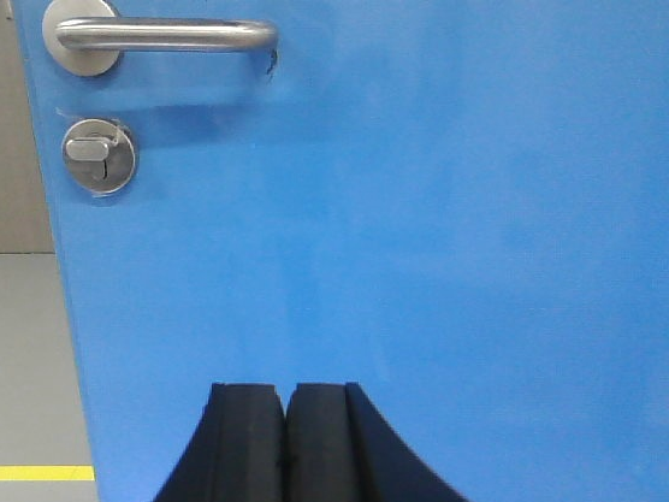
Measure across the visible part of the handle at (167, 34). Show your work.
Real span ≈ 12.8 cm
Edges: (57, 33), (277, 36)
Span in the image = √((277 - 57)² + (36 - 33)²) = 220 px
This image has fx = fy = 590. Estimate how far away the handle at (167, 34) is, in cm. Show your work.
Depth = focal length · real span / span in the image = 590 · 12.8 / 220 = 34.3 cm
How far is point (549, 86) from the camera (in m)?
0.405
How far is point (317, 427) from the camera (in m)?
0.101
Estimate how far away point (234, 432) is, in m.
0.097
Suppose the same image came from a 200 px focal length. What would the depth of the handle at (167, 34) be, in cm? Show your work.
Depth = focal length · real span / span in the image = 200 · 12.8 / 220 = 11.6 cm
